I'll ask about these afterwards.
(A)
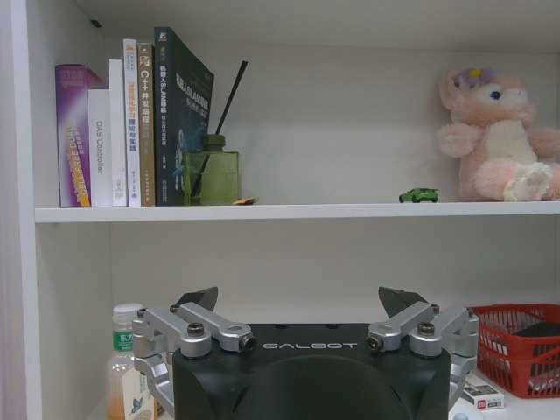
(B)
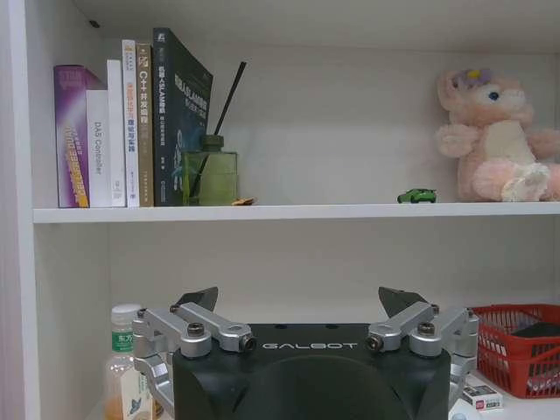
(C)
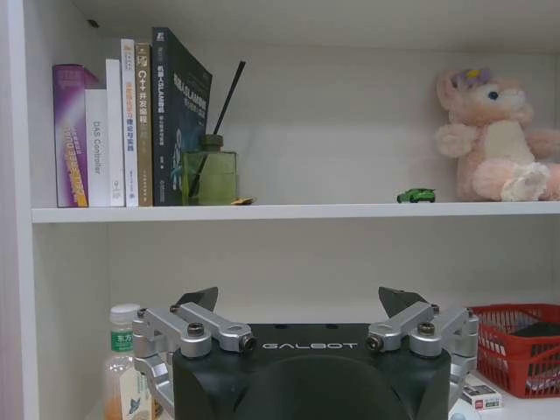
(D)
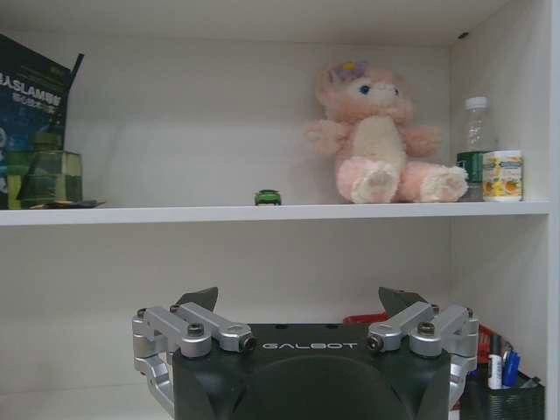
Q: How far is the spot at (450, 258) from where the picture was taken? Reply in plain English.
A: The distance between the lens and the spot at (450, 258) is 73.0 centimetres.
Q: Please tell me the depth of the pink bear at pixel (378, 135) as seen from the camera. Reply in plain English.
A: The pink bear at pixel (378, 135) lies at roughly 58.1 centimetres from the camera.
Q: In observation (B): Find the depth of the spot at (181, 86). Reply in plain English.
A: The distance from the camera to the spot at (181, 86) is 54.6 centimetres.
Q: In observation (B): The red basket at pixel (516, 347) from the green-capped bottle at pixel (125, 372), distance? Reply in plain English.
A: The actual distance between the red basket at pixel (516, 347) and the green-capped bottle at pixel (125, 372) is close to 62.6 centimetres.
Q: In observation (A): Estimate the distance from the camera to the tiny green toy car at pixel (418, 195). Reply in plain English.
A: The tiny green toy car at pixel (418, 195) lies at roughly 55.8 centimetres from the camera.
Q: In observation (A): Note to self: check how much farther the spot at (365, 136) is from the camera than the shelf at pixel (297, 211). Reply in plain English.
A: With the shelf at pixel (297, 211) set to zero depth, the spot at (365, 136) sits at 25.2 centimetres.
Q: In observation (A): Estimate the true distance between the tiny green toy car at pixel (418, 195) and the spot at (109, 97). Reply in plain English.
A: The straight-line distance between the tiny green toy car at pixel (418, 195) and the spot at (109, 97) is 49.2 centimetres.
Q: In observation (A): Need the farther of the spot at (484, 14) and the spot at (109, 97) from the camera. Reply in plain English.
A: Of the spot at (484, 14) and the spot at (109, 97), the one sitting further away is the spot at (484, 14).
